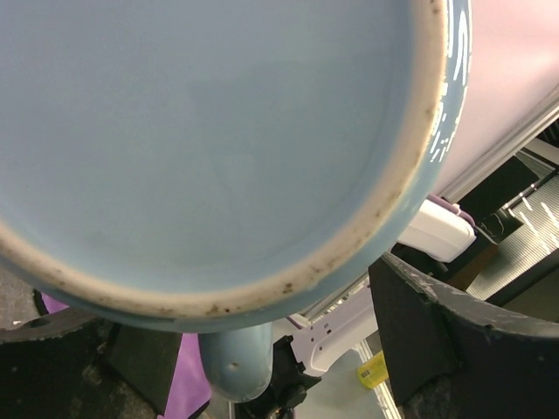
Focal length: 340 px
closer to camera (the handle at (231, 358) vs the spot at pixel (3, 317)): the handle at (231, 358)
